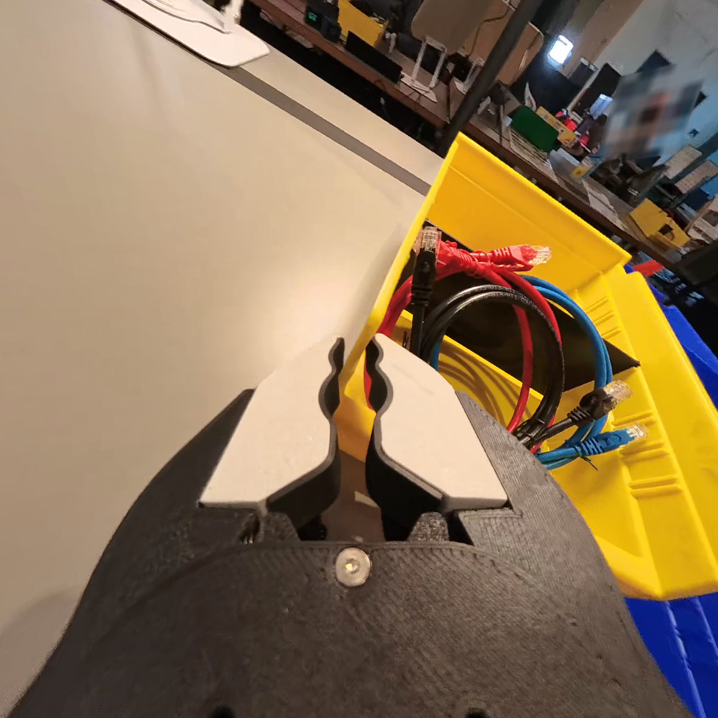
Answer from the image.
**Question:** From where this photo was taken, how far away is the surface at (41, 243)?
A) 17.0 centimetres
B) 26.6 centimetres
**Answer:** A

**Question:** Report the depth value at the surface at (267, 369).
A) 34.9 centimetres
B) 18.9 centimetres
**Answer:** B

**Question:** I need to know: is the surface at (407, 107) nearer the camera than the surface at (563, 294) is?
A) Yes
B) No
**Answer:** B

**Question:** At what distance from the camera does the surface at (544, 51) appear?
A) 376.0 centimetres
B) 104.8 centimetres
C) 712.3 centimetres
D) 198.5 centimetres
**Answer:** D

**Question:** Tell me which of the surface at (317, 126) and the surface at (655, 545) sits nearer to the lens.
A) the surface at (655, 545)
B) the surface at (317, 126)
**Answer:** A

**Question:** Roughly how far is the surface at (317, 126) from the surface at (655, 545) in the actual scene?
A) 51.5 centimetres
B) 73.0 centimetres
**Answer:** A

